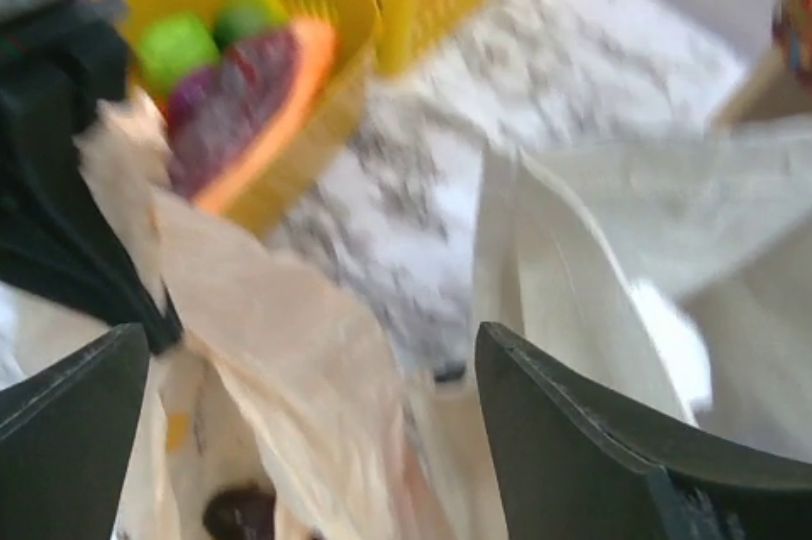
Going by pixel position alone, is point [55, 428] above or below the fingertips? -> Below.
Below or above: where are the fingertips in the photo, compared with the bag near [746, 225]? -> Below.
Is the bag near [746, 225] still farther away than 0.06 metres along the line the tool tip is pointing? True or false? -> True.
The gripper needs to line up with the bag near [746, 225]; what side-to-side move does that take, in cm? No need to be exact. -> right 17
